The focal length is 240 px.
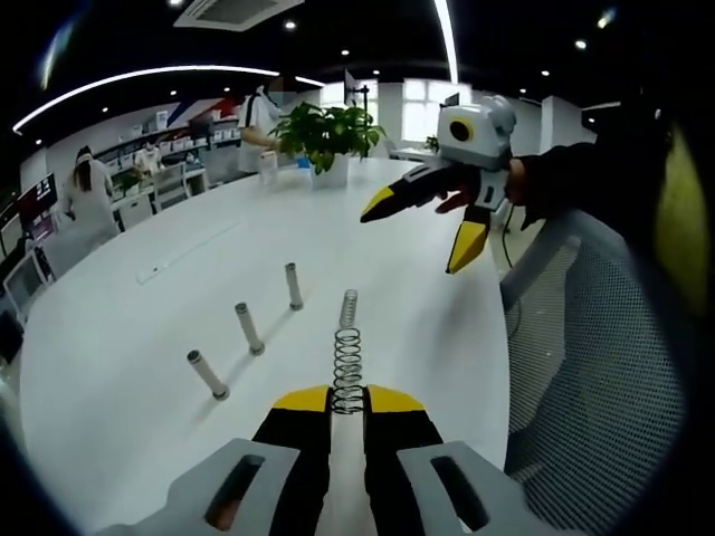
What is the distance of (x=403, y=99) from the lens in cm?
403.3

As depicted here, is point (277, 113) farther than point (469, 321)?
Yes

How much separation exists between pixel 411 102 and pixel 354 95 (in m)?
3.38

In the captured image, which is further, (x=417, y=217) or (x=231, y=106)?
(x=231, y=106)

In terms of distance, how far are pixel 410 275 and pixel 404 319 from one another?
9.5cm

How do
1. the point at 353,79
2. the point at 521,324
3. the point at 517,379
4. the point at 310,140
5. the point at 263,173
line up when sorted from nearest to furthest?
the point at 517,379 < the point at 521,324 < the point at 310,140 < the point at 263,173 < the point at 353,79

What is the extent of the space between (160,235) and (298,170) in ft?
3.00

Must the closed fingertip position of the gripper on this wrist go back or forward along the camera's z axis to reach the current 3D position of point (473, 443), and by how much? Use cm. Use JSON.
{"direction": "forward", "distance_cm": 1.9}

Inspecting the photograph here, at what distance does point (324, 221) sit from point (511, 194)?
15.21 inches

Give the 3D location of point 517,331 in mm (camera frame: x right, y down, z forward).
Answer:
(223, 73, 256)

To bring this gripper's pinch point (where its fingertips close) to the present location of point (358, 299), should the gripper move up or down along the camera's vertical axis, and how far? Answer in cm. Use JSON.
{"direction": "up", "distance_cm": 3.1}

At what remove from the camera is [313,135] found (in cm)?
67.6

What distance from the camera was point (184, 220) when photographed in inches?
23.48

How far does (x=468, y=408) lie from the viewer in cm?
16.4

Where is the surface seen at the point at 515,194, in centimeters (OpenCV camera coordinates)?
(19.6, -9.9, 22.1)

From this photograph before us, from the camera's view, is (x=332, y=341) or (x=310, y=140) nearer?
(x=332, y=341)

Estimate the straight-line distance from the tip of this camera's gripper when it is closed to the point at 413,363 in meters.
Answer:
0.11

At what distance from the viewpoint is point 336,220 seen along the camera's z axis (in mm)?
519

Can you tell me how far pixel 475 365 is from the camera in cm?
20.1

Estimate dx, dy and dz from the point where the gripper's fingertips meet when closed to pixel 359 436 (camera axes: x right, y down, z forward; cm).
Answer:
(0.2, 6.3, 3.6)

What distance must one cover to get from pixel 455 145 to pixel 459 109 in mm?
43

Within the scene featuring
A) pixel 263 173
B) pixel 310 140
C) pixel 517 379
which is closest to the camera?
pixel 517 379

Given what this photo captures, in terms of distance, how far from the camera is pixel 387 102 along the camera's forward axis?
417.2 centimetres

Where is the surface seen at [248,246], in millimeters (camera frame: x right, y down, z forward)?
(-200, -60, 421)

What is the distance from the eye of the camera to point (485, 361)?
0.20 metres

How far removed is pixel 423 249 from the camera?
15.85 inches

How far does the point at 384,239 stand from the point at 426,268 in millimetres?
117
